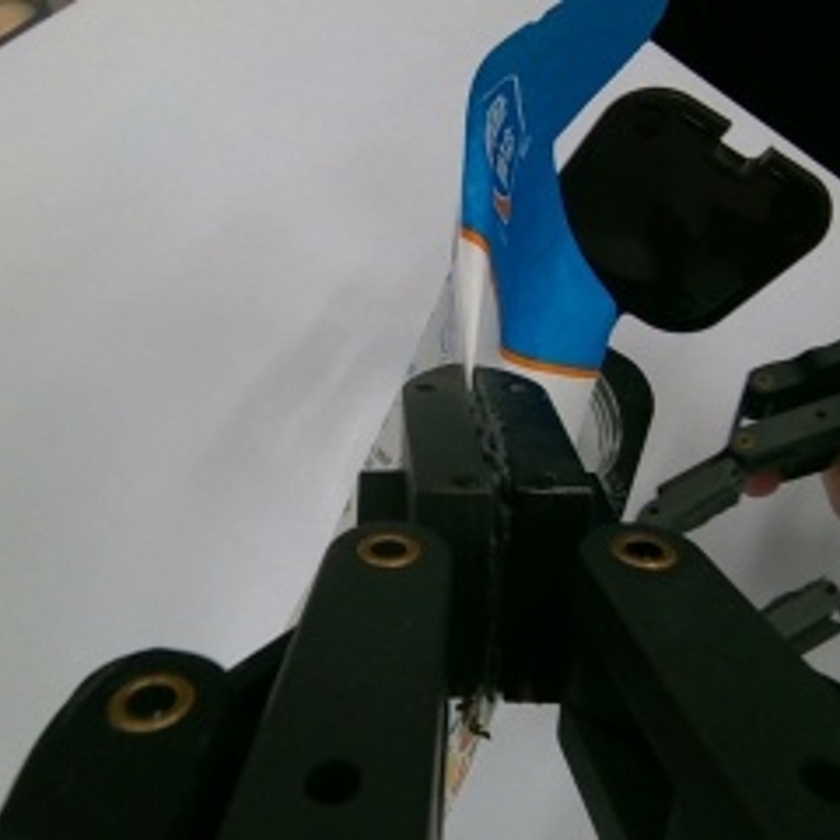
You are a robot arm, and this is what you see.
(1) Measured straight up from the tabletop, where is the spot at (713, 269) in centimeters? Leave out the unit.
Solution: 12.3
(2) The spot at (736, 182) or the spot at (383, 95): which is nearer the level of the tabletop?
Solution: spot at (383, 95)
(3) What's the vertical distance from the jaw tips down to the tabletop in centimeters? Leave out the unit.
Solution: 18.8
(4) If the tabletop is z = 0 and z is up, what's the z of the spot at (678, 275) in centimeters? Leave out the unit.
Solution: 11.4
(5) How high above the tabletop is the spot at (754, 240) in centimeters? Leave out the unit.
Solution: 13.9
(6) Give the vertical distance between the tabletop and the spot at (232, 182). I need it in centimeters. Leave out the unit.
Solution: 0.0
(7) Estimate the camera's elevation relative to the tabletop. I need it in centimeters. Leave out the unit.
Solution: 28.3
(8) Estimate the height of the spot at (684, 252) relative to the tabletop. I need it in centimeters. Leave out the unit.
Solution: 12.3
